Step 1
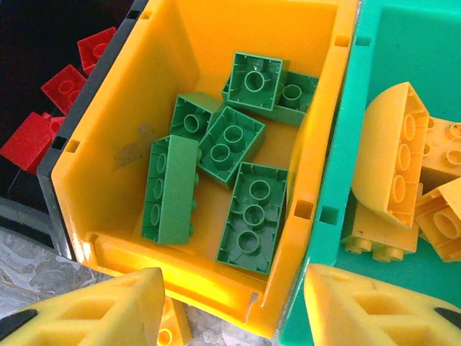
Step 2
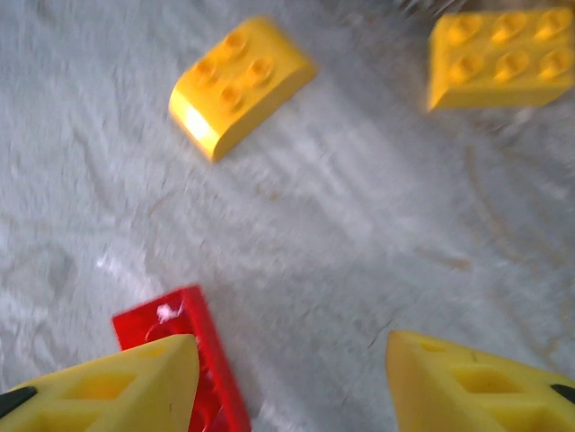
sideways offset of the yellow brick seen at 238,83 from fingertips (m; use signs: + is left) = 0.021
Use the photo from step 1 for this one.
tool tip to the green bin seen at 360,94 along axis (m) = 0.058
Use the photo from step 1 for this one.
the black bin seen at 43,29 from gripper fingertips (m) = 0.252
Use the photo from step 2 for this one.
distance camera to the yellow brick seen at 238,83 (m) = 0.143
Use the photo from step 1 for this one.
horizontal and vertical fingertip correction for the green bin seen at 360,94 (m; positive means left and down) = (-0.057, -0.050)
